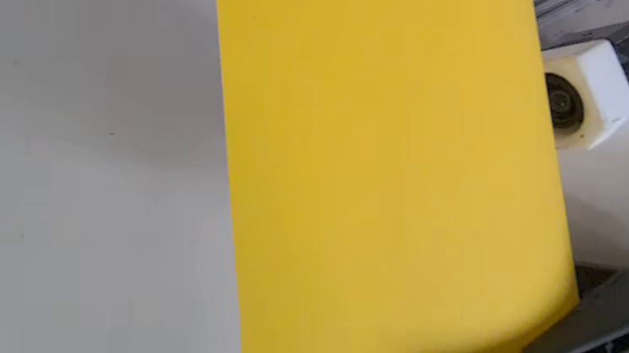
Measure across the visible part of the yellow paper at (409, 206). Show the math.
Physical span ≈ 9.9 cm
Endpoints: (233, 220), (561, 195)
Span in the image = √((561 − 233)² + (220 − 195)²) = 329 px
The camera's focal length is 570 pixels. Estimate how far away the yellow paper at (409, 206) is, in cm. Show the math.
Depth = focal length × physical span / span in the image = 570 × 9.9 / 329 = 17.2 cm
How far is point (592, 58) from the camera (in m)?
0.185
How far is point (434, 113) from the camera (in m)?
0.168
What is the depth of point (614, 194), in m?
0.195
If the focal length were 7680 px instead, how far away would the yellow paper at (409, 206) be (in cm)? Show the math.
Depth = focal length × physical span / span in the image = 7680 × 9.9 / 329 = 231.1 cm
